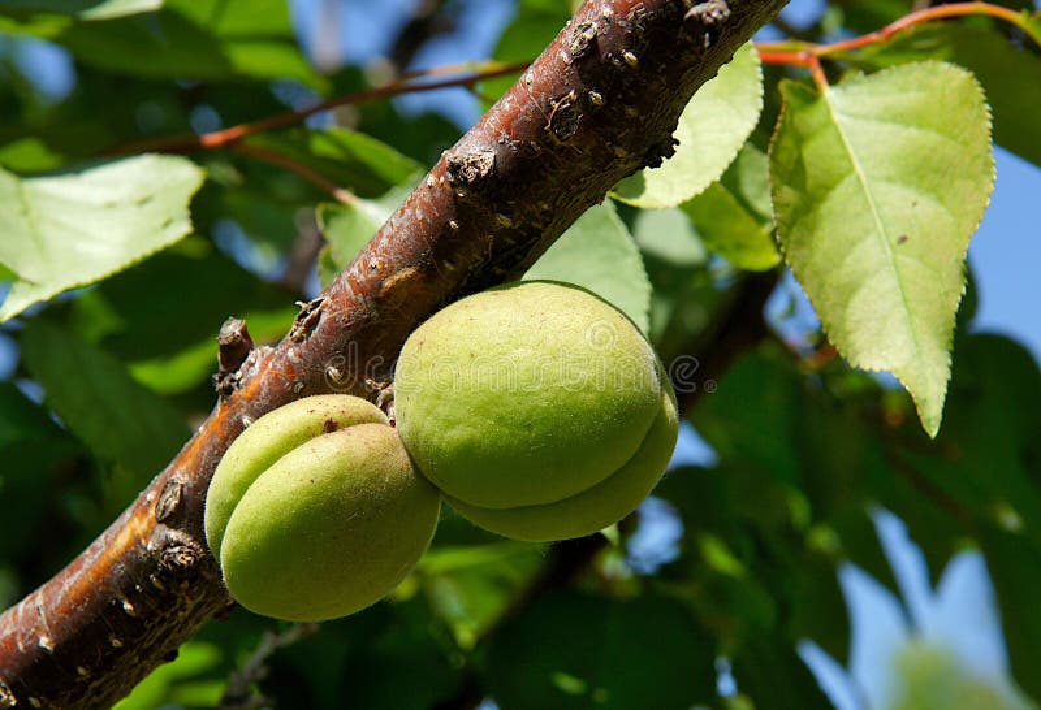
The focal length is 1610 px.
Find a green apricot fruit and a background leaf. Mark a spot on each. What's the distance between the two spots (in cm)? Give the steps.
Green apricot fruit: pixel (535, 408), depth ≈ 21.8 cm
Background leaf: pixel (885, 213), depth ≈ 26.3 cm
Offset across the image ≈ 6.5 cm
Depth offset = 26.3 − 21.8 = 4.5 cm
Distance = √(offset across the image² + depth offset²) = √(6.5² + 4.5²) = 7.9 cm
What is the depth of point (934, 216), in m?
0.26
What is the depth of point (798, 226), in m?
0.26
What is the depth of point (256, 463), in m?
0.23
